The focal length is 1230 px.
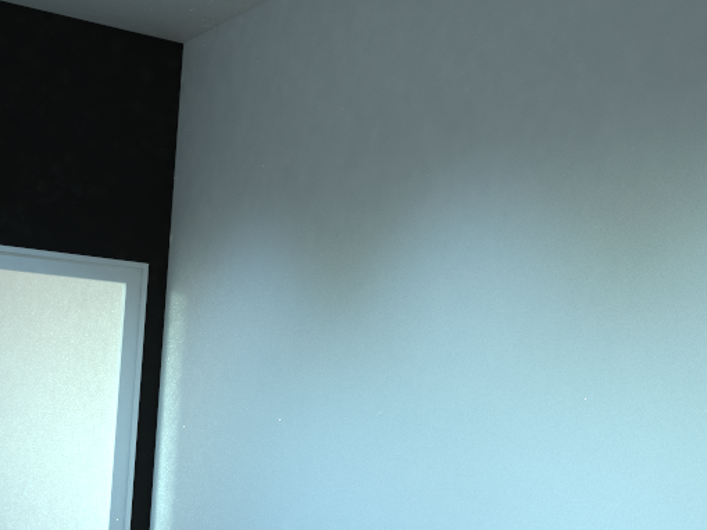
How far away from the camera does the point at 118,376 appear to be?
823cm

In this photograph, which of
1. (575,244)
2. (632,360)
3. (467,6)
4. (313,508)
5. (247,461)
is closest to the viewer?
(632,360)

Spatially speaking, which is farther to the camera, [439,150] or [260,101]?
[260,101]

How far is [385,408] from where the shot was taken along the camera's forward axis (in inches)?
238

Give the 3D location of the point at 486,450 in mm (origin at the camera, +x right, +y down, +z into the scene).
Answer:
(585, 813, 5341)

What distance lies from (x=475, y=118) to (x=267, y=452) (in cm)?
242

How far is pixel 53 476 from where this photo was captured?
26.1 ft

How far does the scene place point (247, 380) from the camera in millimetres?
7296

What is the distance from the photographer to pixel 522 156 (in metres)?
5.38

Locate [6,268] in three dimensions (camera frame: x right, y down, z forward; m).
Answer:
(-2.19, 0.03, 7.86)

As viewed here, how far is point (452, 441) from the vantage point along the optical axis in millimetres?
5557

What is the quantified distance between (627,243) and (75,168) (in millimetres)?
4479

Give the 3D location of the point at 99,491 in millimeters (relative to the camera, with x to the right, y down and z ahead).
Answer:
(-1680, 1502, 8107)

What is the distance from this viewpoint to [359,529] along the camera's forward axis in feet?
20.1

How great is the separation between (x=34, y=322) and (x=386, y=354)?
290cm

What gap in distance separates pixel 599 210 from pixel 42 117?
4.40 meters

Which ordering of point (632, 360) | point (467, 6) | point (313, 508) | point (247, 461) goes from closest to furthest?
point (632, 360) < point (467, 6) < point (313, 508) < point (247, 461)

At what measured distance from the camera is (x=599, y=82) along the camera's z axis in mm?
5021

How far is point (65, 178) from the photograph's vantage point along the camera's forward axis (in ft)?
26.6

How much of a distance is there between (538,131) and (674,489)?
66.8 inches

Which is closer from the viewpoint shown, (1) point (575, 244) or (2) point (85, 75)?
(1) point (575, 244)

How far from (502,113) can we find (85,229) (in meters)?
3.60

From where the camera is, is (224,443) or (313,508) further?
(224,443)
